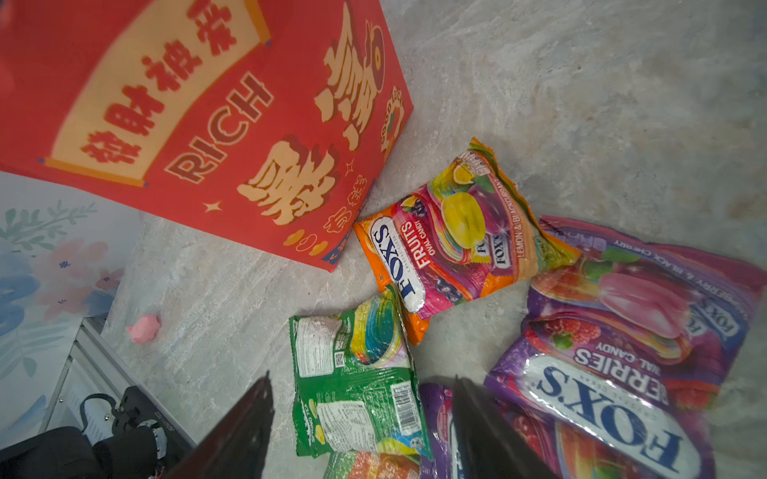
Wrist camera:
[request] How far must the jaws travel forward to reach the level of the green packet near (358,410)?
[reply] Estimated 86 mm.
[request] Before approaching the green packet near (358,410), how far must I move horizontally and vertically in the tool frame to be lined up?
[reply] It's 2 mm left and 143 mm down.
